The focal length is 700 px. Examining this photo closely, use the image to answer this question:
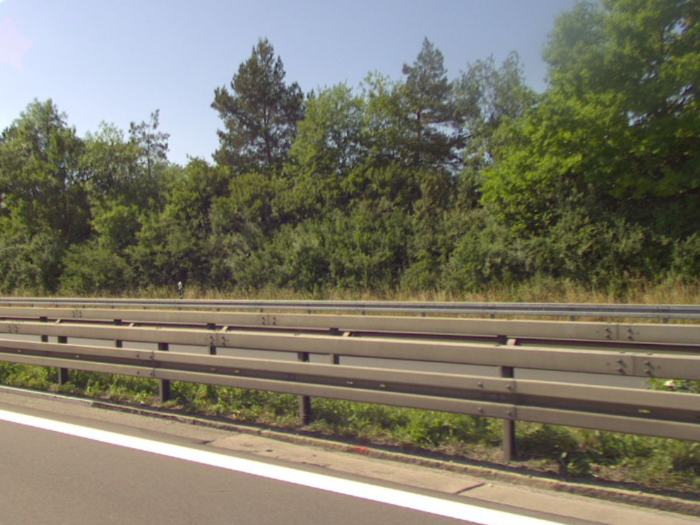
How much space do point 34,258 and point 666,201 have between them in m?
32.9

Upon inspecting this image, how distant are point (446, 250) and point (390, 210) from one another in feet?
12.3

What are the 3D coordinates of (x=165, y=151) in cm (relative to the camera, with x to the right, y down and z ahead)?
(-1155, -679, 4317)

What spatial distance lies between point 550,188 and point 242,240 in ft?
43.5

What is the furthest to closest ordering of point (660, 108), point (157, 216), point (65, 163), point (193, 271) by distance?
point (65, 163) > point (157, 216) > point (193, 271) > point (660, 108)

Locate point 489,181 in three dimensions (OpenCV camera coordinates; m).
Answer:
(4.80, -2.79, 26.44)

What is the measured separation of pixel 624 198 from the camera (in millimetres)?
24515

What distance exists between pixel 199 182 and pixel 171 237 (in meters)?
3.56

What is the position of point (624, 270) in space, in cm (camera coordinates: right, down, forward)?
(812, 28, 2318)

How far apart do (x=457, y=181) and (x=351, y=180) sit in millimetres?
4307

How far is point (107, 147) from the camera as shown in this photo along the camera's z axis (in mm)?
38991

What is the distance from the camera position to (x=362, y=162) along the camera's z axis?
100 ft

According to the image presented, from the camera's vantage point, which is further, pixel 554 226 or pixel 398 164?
pixel 398 164

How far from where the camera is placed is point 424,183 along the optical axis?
2898cm

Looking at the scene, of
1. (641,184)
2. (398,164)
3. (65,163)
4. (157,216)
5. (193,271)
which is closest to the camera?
(641,184)

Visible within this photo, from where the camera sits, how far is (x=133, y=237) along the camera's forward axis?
37.0 meters

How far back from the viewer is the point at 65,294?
36911 millimetres

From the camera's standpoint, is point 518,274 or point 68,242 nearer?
point 518,274

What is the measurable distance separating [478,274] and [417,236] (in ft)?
11.4

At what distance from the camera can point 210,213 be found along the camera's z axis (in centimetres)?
3381

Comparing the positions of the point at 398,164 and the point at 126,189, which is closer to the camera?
the point at 398,164

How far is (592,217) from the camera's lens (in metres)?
24.1

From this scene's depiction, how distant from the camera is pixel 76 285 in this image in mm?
36106
